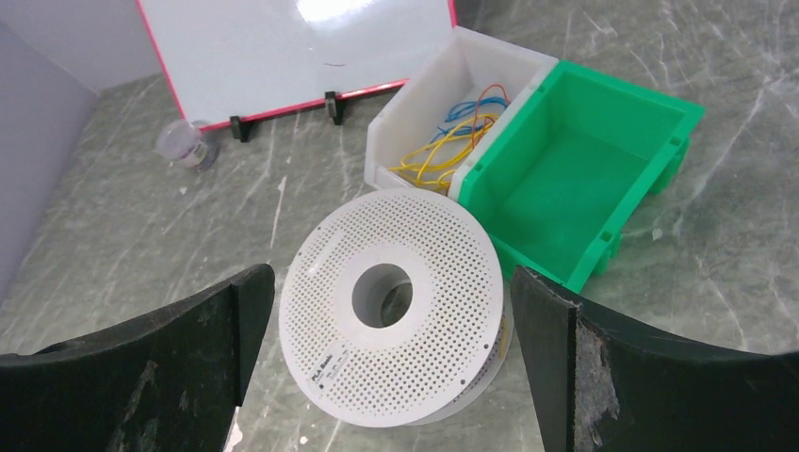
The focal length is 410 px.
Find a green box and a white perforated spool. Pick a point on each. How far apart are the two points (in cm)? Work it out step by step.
Green box: at (589, 148), depth ≈ 39.0 cm
White perforated spool: at (381, 376), depth ≈ 31.1 cm
Difference in the image plane ≈ 27.1 cm
Depth difference = 39.0 - 31.1 = 7.9 cm
Total distance = sqrt(difference in the image plane^2 + depth difference^2) = sqrt(27.1^2 + 7.9^2) = 28.2 cm
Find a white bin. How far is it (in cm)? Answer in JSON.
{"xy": [478, 60], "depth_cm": 41.3}
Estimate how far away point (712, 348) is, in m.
0.073
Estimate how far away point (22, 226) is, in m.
0.690
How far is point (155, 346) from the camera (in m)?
0.080
